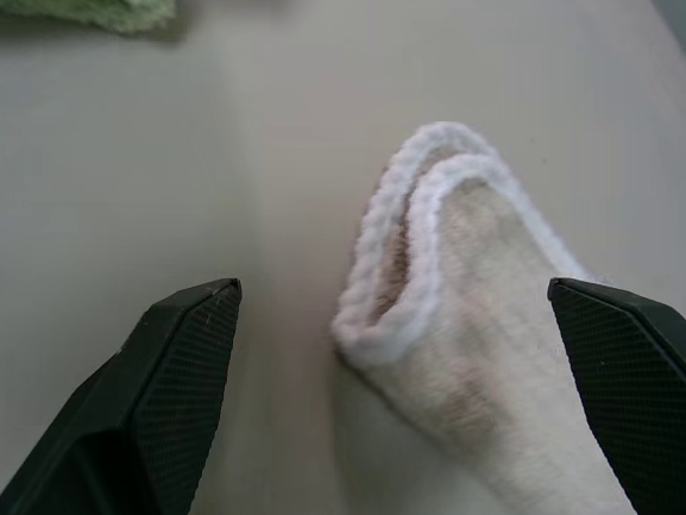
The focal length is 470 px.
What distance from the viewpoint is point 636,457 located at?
0.07 m

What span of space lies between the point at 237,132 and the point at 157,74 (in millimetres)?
25

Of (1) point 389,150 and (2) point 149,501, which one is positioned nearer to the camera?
(2) point 149,501

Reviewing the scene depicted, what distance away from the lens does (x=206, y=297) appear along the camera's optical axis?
3.36 inches

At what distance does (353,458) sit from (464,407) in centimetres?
3.6

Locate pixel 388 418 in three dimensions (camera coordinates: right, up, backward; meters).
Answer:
(0.012, -0.044, -0.128)

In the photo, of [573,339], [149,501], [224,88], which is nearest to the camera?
[149,501]

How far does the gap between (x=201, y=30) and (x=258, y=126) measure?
0.03 metres

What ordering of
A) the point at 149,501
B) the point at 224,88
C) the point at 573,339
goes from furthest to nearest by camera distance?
the point at 224,88 > the point at 573,339 > the point at 149,501

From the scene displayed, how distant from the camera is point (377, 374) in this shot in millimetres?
126

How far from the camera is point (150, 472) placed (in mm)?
61

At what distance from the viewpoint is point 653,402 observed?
0.225ft

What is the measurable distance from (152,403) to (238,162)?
82mm

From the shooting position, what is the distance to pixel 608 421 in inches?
3.19

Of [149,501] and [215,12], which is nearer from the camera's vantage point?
[149,501]

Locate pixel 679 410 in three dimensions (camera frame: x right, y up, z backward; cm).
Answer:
(4.7, -2.1, -6.3)

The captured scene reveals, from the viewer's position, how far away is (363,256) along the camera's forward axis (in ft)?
0.44

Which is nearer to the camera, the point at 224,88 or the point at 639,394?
the point at 639,394

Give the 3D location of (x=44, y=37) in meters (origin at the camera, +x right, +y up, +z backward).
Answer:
(-0.070, 0.052, -0.109)

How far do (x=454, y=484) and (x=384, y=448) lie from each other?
0.090 feet

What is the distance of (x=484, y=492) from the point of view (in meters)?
0.14

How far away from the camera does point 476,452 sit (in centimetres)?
13.6

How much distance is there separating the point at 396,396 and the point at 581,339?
5.3 centimetres
